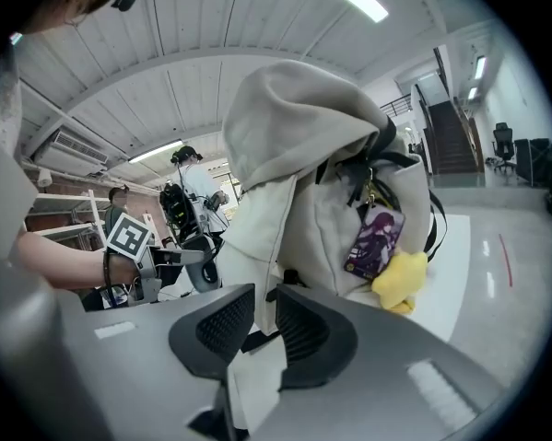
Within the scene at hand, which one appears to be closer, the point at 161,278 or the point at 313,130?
the point at 313,130

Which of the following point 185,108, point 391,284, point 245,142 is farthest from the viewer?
point 185,108

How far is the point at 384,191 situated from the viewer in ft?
0.44

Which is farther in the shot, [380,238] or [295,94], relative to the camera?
[380,238]

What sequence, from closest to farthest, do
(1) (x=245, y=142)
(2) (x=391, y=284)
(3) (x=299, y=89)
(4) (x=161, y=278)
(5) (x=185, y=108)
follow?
(3) (x=299, y=89) < (2) (x=391, y=284) < (1) (x=245, y=142) < (4) (x=161, y=278) < (5) (x=185, y=108)

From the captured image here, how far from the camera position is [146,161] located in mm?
2708

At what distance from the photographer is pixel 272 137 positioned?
0.423 ft

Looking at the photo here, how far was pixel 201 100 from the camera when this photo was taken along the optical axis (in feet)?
5.89

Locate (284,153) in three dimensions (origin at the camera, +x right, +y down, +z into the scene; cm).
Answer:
(0.9, -6.8, 13.2)

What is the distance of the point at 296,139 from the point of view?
0.12m

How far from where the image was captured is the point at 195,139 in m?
2.66

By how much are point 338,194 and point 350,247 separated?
66mm

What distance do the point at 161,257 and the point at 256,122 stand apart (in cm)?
26.8

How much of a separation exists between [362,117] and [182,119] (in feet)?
10.96

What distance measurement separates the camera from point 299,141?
11.9 cm

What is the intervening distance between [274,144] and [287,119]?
0.102 feet

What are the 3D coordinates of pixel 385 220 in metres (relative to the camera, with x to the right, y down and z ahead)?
(0.124, 0.001, 0.135)

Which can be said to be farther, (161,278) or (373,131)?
(161,278)

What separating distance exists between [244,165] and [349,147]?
15.0cm

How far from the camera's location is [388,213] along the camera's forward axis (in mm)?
133

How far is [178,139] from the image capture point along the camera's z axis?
2.22 m

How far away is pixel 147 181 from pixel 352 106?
5578 millimetres

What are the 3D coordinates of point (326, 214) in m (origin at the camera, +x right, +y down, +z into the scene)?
(0.059, -0.007, 0.156)
